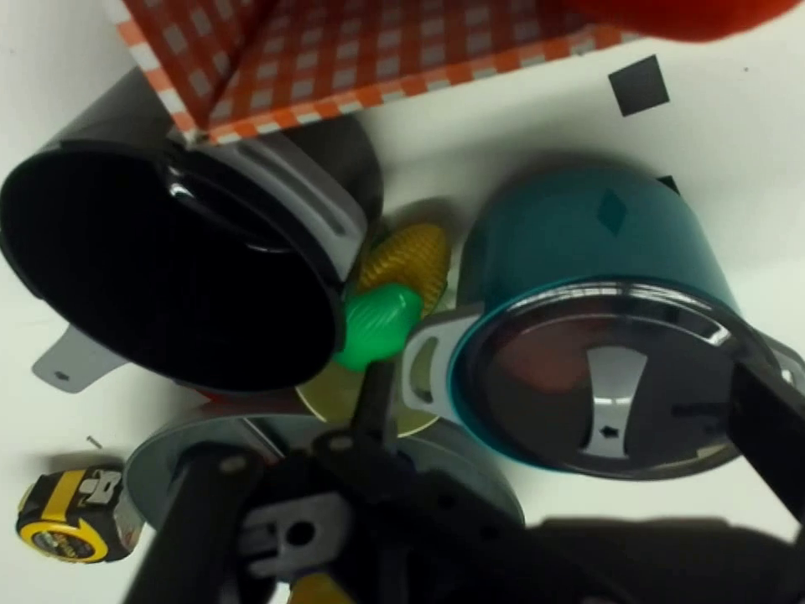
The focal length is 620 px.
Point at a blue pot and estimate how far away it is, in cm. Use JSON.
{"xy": [592, 341], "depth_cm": 20.2}
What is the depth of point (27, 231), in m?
0.195
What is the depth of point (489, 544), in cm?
8.4
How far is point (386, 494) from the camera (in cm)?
9.4
